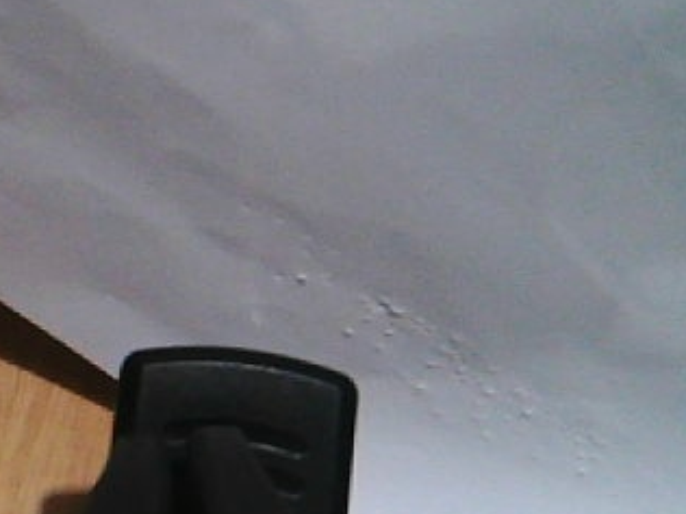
the point at (648, 85) depth from viewpoint	8.5 inches.
range to the paper at (376, 48)	8.2 inches.
the point at (116, 5) camera range	7.7 inches.
range to the point at (565, 356)	9.1 inches.
3D dist the point at (491, 40) to the paper at (376, 48)	0.8 inches.
the point at (550, 458) camera distance	9.2 inches.
sensor-to-point at (422, 293) distance	8.9 inches.
